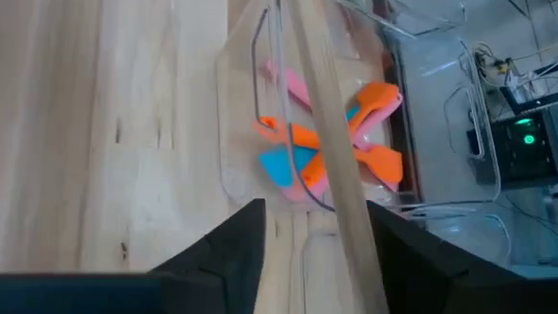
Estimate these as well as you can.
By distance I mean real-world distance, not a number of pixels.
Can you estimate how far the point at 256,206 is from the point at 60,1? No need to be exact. About 8 inches
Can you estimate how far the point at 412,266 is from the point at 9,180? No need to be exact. About 8 inches
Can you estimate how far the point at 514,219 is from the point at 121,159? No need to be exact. About 121 inches
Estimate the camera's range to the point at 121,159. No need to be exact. About 8 inches
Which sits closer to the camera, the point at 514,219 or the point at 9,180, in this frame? The point at 9,180
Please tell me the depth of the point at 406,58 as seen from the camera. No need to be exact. About 16 inches
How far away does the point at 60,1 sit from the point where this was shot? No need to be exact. About 8 inches
